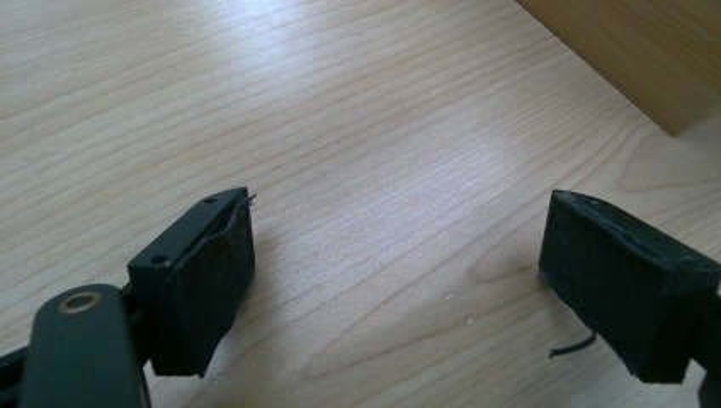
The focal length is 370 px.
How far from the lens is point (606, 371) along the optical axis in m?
0.09

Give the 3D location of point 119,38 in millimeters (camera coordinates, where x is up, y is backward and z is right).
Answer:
(63, -139, -92)

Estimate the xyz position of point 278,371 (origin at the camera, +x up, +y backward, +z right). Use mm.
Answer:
(-41, -91, -20)

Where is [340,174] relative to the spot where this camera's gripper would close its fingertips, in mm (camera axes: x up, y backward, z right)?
(17, -3, -16)

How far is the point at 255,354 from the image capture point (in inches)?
3.64

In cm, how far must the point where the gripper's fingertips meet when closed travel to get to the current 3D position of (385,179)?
1.6

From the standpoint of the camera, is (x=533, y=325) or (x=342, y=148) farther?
(x=342, y=148)

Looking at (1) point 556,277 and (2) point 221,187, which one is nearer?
(1) point 556,277

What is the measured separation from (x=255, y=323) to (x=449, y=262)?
0.06 m

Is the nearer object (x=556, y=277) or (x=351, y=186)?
(x=556, y=277)

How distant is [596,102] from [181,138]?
0.474 feet

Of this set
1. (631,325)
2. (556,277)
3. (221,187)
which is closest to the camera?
(631,325)

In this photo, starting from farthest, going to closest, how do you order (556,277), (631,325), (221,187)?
(221,187) → (556,277) → (631,325)

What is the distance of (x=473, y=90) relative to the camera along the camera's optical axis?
0.436 ft

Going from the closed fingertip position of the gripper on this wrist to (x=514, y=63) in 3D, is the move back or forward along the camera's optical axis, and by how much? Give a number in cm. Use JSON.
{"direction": "forward", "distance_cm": 2.6}

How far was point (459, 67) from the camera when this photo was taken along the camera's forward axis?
5.43 inches

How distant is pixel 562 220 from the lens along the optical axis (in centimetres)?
8.2

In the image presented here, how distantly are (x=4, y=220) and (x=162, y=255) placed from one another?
8.3 cm

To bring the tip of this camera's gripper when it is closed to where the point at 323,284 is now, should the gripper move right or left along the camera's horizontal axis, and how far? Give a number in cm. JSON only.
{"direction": "left", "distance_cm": 2.0}

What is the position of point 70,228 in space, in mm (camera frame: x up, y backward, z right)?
(-7, -106, -84)

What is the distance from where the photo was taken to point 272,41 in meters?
0.14

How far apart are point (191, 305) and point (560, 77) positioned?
0.467ft

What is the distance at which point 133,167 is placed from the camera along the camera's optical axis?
0.12 m

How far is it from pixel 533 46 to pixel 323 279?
0.397ft

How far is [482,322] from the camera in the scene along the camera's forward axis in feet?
0.32

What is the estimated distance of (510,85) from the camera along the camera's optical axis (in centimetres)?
13.5

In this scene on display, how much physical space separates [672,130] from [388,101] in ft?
0.32
